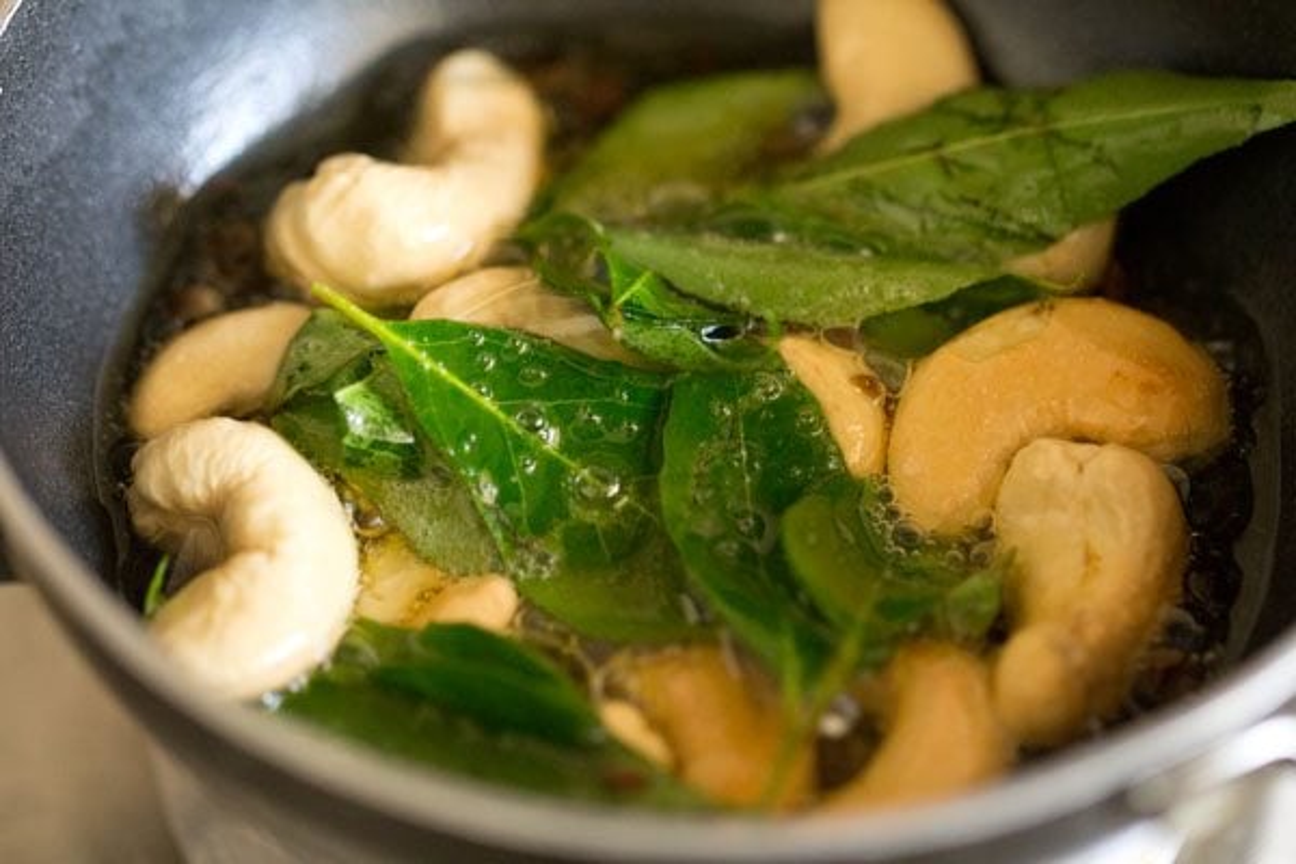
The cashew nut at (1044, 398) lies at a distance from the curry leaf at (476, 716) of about 55 millimetres.
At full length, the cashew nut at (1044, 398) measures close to 26 millimetres.
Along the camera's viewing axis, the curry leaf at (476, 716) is 173 millimetres out.
